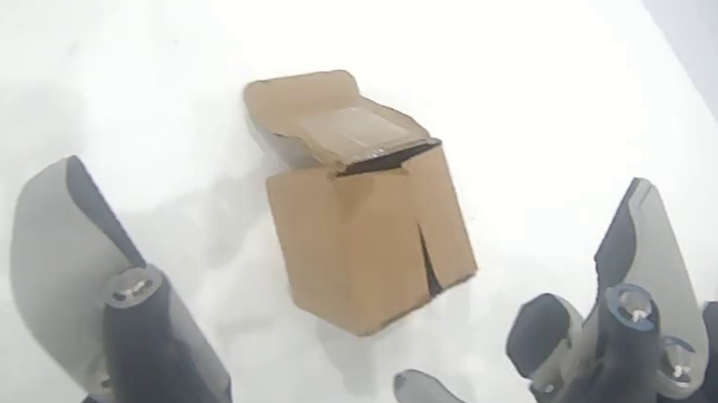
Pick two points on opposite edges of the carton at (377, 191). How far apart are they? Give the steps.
True span ~ 10.4 cm
Opposite edges: (273, 218), (450, 174)
Span in pixels = sqrt((450 - 273)**2 + (218 - 174)**2) = 182 px
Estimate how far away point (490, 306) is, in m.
0.38
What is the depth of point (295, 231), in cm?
25.1
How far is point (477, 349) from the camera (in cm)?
36.7
